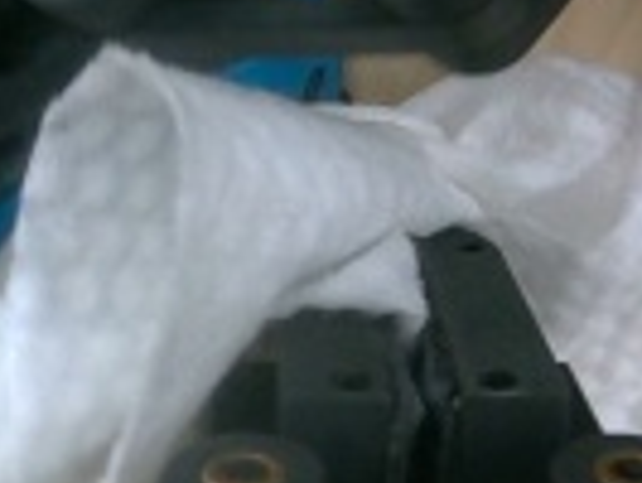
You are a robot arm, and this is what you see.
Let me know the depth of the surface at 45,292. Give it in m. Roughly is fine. roughly 0.07 metres
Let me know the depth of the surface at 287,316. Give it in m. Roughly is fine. roughly 0.08 metres
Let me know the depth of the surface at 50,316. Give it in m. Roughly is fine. roughly 0.07 metres
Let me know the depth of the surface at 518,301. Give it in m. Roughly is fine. roughly 0.08 metres
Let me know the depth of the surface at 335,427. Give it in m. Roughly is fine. roughly 0.07 metres
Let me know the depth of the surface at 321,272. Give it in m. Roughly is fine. roughly 0.08 metres
